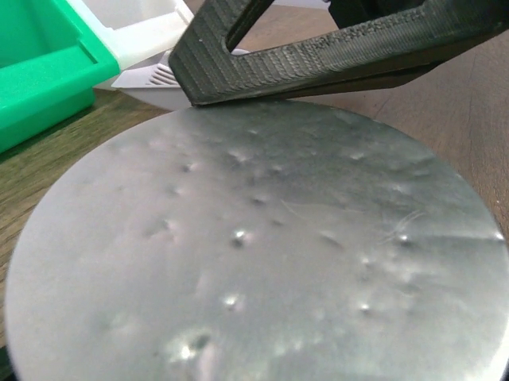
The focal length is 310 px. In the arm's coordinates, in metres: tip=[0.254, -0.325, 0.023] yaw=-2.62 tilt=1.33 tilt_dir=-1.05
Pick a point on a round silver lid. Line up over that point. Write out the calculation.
Round silver lid: at (271, 241)
Spot straight below the gripper: (259, 306)
Error right in the picture ≈ 0.002 m
Error up in the picture ≈ -0.014 m (measured parallel to the ground, though from here the point appears above the landing spot)
Picture right, in the arm's axes = (cos(yaw), sin(yaw)) = (cos(-2.62), sin(-2.62)) = (-0.867, -0.498)
Picture up, in the arm's axes = (-sin(yaw), cos(yaw)) = (0.498, -0.867)
Move = error right × picture right + error up × picture up = 0.002 × (-0.867, -0.498) + (-0.014) × (0.498, -0.867) = (-0.009, 0.011) m
Target = tip + move = (0.254, -0.325) + (-0.009, 0.011) = (0.245, -0.314) m
Distance to move = √((-0.009)² + 0.011²) = 0.014 m
Lined up to begin with (within 0.02 m)? 0.014 < 0.02, so yes
